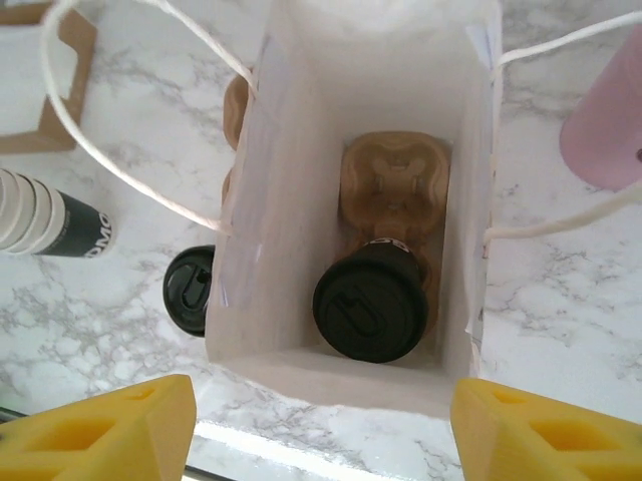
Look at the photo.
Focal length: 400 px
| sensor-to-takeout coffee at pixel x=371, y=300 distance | 29.1 cm |
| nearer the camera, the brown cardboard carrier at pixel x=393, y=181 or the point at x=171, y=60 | the brown cardboard carrier at pixel x=393, y=181 |
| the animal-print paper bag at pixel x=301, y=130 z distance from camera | 28.0 cm |
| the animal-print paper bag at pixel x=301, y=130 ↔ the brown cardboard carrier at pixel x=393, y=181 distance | 17.2 cm |
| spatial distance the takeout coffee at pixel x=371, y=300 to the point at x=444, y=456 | 20.6 cm |
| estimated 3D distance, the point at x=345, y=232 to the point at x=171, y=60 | 37.7 cm |
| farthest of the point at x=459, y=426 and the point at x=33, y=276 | the point at x=33, y=276 |
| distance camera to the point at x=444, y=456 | 38.1 cm |
